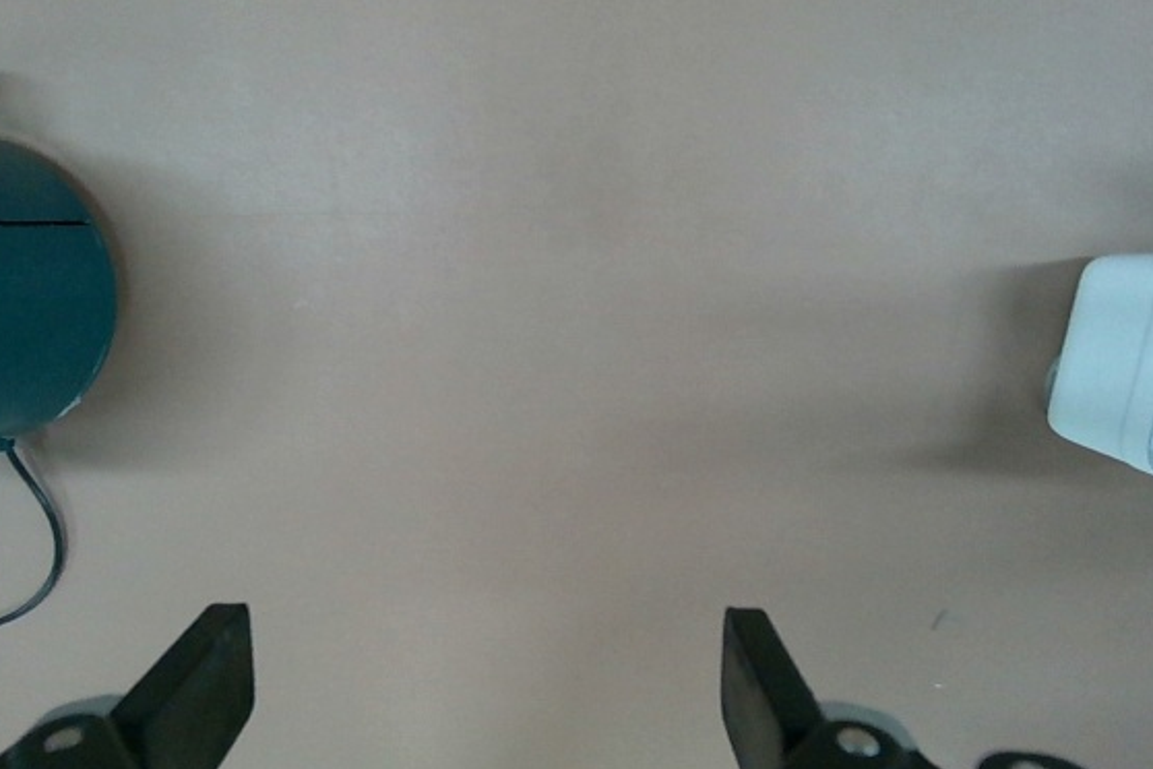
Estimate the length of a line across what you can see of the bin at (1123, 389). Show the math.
Real size ≈ 14.6 cm
Edge pixels: (1118, 255), (1118, 459)
Apparent size = 459 - 255 = 204 px
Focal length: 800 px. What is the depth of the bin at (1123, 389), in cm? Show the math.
Depth = focal length * real size / apparent size = 800 * 14.6 / 204 = 57.3 cm
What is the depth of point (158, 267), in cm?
61.2
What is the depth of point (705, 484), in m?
0.63
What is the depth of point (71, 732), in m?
0.11
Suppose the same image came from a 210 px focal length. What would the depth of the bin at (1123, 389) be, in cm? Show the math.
Depth = focal length * real size / apparent size = 210 * 14.6 / 204 = 15.0 cm
